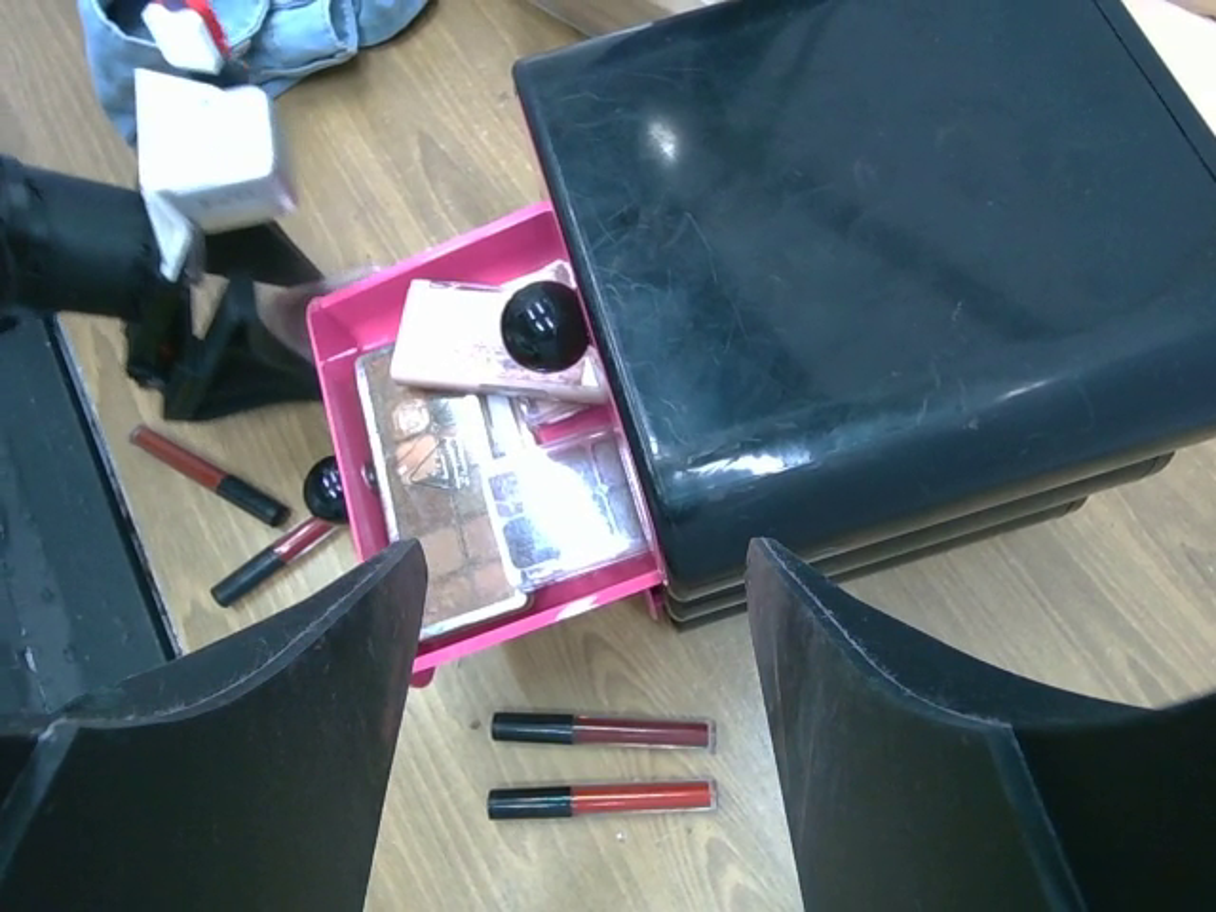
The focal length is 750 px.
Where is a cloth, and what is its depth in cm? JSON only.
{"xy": [285, 38], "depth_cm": 44.7}
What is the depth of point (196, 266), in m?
0.296
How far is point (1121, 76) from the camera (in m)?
0.230
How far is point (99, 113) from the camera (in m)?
0.497
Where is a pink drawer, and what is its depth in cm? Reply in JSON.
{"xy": [352, 322], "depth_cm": 34.4}
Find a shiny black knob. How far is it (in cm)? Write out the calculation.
Position in the image: (546, 341)
Opposite edges: (532, 283), (554, 372)
Size in the image = √((554 − 532)² + (372 − 283)²) = 92 px
Real size ≈ 3.0 cm
Distance = focal length × real size / size in the image = 750 × 3.0 / 92 = 24.5 cm
